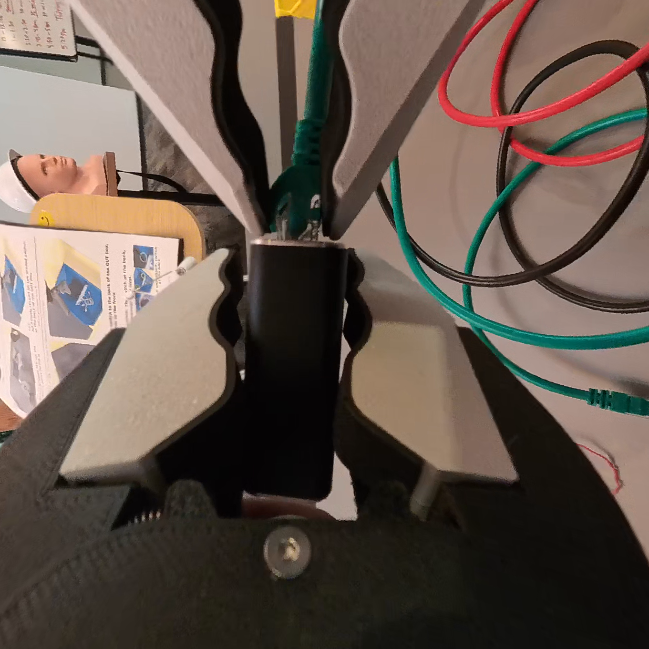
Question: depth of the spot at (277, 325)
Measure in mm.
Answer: Roughly 83 mm from the viewpoint.

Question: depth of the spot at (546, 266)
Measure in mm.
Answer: Roughly 248 mm from the viewpoint.

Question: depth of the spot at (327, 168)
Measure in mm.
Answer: Roughly 73 mm from the viewpoint.

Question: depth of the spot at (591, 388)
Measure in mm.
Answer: Roughly 258 mm from the viewpoint.

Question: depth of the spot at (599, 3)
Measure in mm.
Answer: Roughly 232 mm from the viewpoint.

